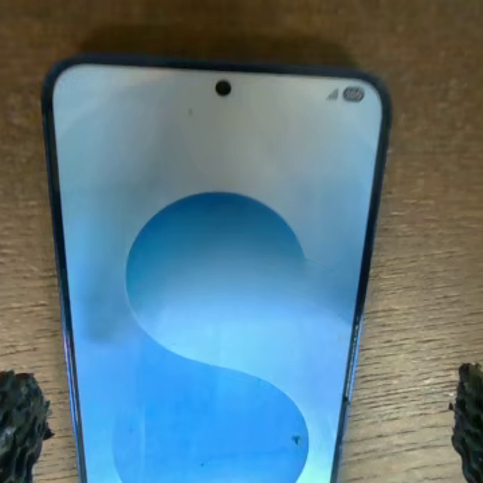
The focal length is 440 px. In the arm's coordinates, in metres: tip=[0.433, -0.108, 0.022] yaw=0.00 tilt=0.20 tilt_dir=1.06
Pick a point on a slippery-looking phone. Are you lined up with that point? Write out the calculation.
Slippery-looking phone: at (218, 158)
Spot straight below the gripper: (242, 341)
Offset right in the image ≈ -0.006 m
Offset up in the image ≈ 0.049 m
Image right, in the arm's axes = (cos(yaw), sin(yaw)) = (cos(0.00), sin(0.00)) = (1.000, 0.000)
Image up, in the arm's axes = (-sin(yaw), cos(yaw)) = (0.000, 1.000)
Move = offset right × image right + offset up × image up = -0.006 × (1.000, 0.000) + 0.049 × (0.000, 1.000) = (-0.006, 0.049) m
New position = tip + move = (0.433, -0.108) + (-0.006, 0.049) = (0.427, -0.059) m
Length of the move = √((-0.006)² + 0.049²) = 0.049 m
Lined up (within 0.02 m)? 0.049 ≥ 0.02, so no
